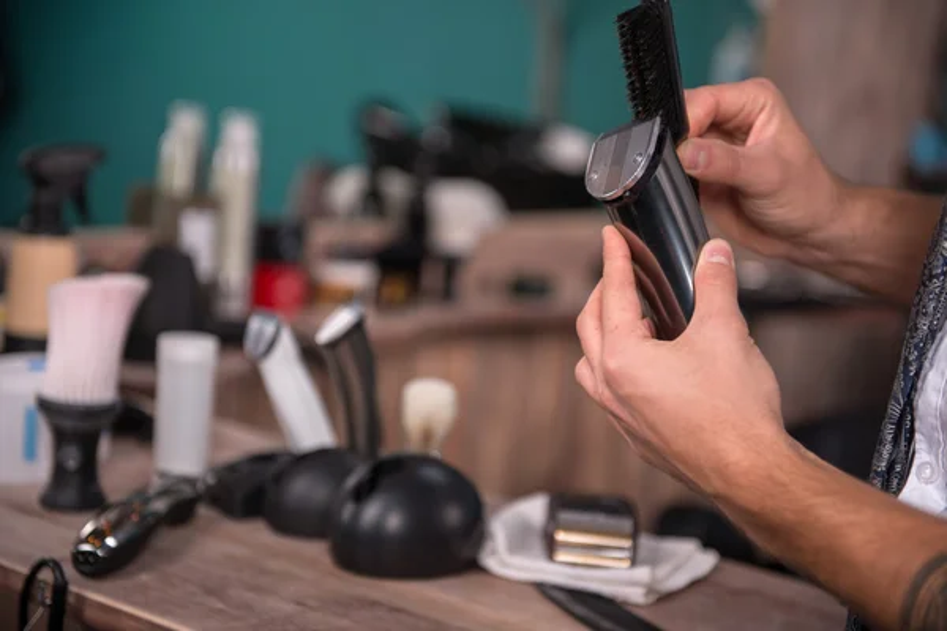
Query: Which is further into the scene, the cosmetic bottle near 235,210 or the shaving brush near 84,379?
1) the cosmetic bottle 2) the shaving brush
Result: 1
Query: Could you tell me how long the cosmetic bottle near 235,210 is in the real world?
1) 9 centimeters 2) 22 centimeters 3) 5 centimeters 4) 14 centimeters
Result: 2
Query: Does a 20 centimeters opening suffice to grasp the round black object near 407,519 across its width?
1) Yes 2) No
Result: 1
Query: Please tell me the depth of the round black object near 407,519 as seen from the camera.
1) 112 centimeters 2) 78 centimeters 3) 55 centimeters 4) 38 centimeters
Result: 1
